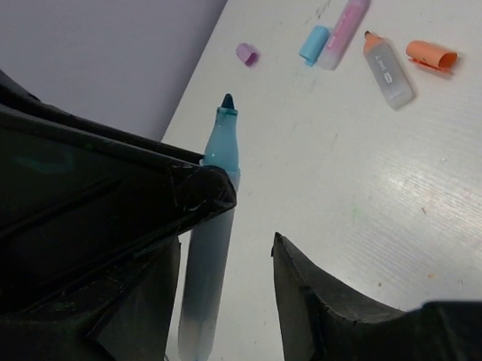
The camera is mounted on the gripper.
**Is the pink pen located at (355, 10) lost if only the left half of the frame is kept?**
yes

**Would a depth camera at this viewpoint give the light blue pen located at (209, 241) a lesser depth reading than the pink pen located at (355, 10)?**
yes

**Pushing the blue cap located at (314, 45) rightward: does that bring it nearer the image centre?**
no

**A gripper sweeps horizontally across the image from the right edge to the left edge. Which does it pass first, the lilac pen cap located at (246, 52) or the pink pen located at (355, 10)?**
the pink pen

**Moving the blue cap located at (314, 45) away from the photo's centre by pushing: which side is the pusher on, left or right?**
left

